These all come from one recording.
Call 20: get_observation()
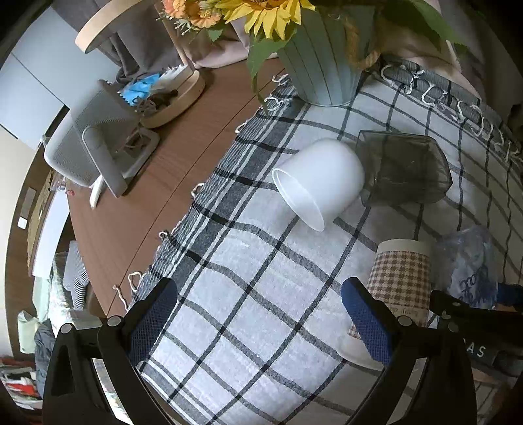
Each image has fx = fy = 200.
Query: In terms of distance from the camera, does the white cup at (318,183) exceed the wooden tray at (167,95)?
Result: No
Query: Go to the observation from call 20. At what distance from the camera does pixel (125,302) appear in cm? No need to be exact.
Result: Around 24cm
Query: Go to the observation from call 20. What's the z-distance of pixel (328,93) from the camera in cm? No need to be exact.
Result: Around 22cm
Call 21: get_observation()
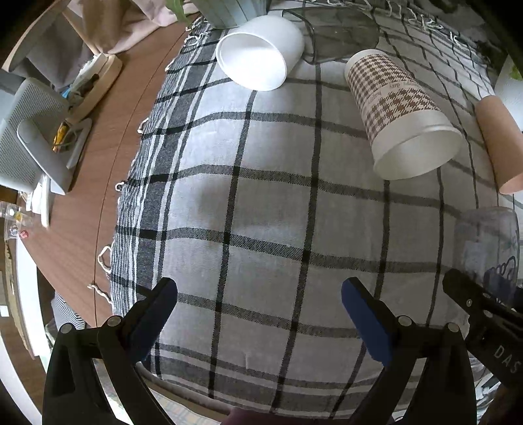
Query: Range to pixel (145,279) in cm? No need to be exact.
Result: Around 16cm
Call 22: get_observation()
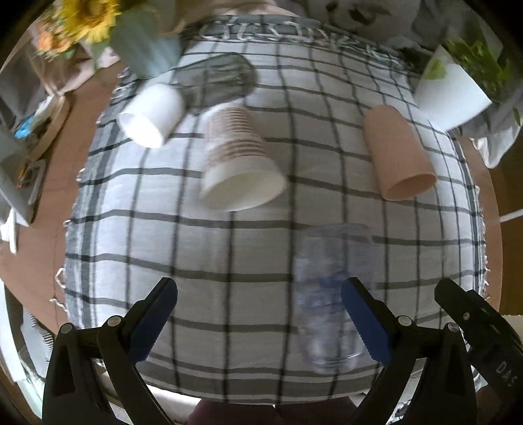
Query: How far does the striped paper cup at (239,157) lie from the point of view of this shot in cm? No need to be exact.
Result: Around 14cm
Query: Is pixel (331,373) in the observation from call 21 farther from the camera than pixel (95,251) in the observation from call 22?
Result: No
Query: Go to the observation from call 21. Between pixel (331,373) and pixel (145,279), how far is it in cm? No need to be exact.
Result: Around 18cm
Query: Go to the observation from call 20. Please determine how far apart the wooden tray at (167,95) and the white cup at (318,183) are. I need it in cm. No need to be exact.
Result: Around 38cm
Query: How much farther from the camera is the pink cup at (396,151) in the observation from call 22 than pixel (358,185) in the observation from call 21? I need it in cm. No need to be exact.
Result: 3cm
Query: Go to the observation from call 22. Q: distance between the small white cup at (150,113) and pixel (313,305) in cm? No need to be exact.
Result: Around 26cm
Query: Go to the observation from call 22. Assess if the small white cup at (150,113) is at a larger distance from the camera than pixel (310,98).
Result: No
